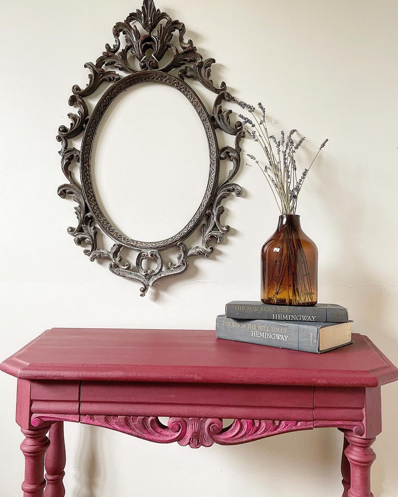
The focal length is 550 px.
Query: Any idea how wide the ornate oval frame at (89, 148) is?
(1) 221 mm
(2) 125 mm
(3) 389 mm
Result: 3
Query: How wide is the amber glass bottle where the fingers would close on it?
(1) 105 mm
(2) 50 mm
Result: 1
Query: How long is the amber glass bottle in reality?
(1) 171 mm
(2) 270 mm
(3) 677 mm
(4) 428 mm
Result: 1
